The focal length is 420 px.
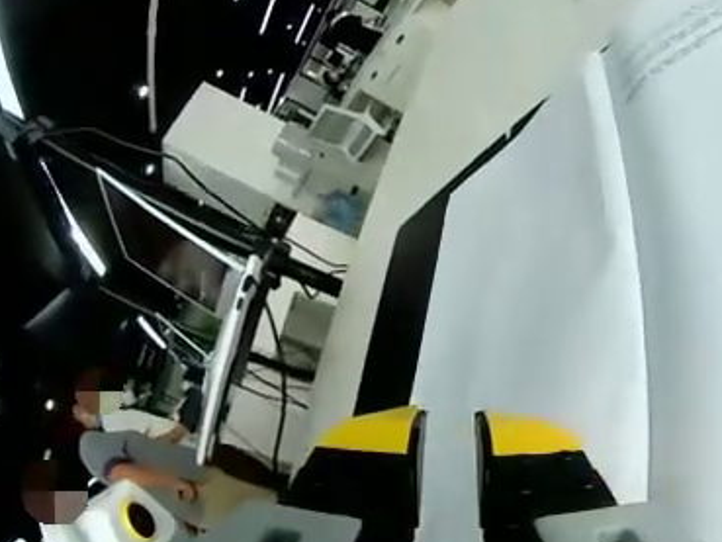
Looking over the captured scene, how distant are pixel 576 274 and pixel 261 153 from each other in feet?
14.746

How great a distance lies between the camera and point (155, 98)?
3807mm

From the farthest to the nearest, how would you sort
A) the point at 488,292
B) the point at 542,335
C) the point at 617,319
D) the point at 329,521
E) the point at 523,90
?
the point at 523,90
the point at 488,292
the point at 542,335
the point at 617,319
the point at 329,521

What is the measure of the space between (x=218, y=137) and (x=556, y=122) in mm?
4617

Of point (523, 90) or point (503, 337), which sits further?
point (523, 90)

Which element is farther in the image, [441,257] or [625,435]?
[441,257]

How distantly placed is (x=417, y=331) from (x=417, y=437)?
0.208 meters

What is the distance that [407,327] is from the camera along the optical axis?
32.4cm

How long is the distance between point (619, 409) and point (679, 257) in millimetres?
55

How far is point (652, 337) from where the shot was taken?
0.108 m

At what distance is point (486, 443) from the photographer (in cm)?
9.6

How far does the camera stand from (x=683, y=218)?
4.25 inches

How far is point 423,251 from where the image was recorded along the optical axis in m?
0.360

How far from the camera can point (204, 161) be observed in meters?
4.183

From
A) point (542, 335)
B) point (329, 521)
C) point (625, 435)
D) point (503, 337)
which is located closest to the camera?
point (329, 521)

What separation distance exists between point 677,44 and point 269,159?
4469mm

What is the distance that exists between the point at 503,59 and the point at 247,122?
449.3cm

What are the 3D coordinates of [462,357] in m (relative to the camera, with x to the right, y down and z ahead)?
(0.057, 0.050, 0.228)

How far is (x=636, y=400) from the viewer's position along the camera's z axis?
0.106 m

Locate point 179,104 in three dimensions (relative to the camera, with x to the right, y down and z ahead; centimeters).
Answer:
(-225.6, -188.1, 431.9)

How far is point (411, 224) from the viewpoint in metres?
0.417

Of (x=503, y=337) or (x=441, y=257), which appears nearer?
(x=503, y=337)

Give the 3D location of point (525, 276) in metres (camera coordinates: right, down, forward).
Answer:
(0.083, 0.004, 0.197)
